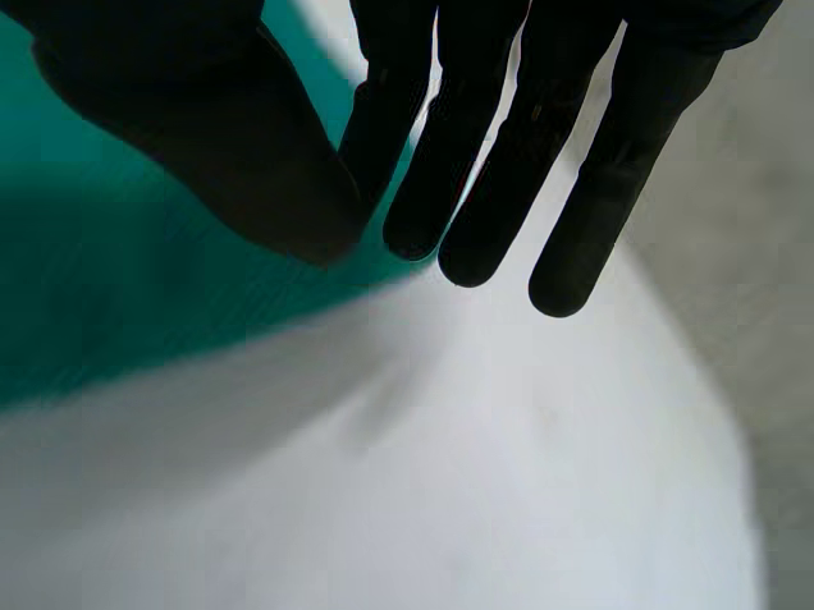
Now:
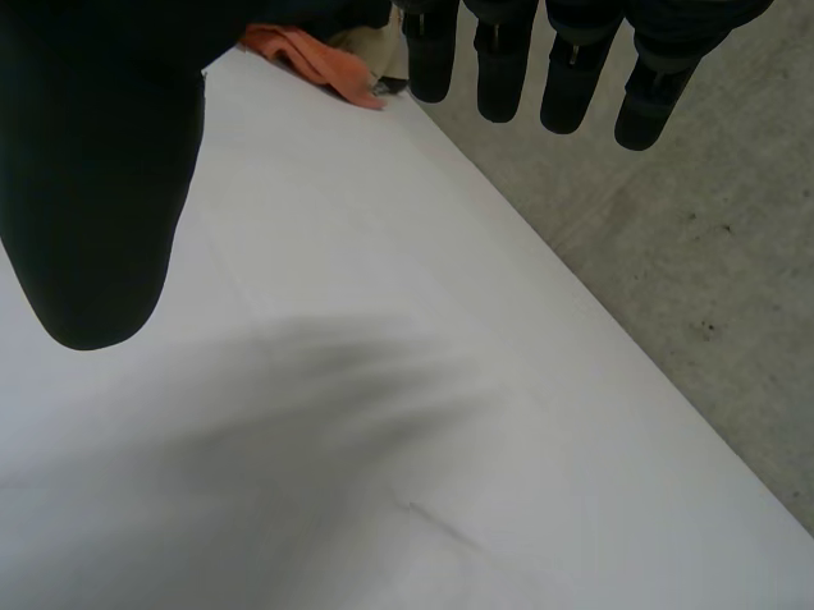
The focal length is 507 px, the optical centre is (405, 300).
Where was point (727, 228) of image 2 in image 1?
out of view
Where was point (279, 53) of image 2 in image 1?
out of view
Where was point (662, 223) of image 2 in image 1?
out of view
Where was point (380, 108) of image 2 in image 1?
out of view
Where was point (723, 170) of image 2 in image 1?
out of view
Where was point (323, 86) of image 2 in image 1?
out of view
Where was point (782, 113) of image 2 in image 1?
out of view
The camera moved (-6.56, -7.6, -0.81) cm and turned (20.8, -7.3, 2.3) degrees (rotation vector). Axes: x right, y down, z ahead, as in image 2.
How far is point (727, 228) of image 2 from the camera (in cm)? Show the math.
In image 1: out of view, so can't triangulate
Depth ~ 58.0 cm
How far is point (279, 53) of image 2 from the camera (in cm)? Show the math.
In image 1: out of view, so can't triangulate
Depth ~ 52.4 cm
